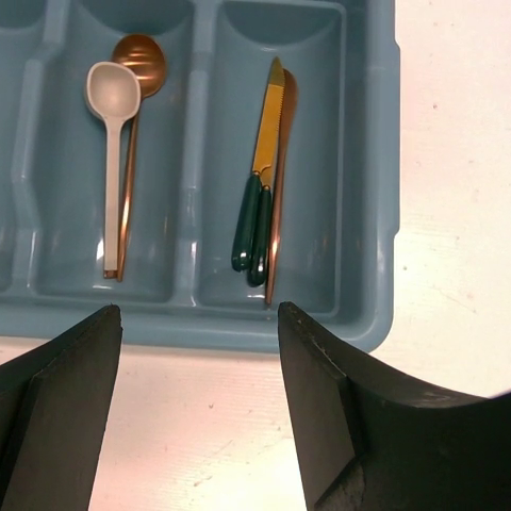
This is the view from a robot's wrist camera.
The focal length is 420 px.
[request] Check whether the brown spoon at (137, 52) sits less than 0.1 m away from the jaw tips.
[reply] Nope
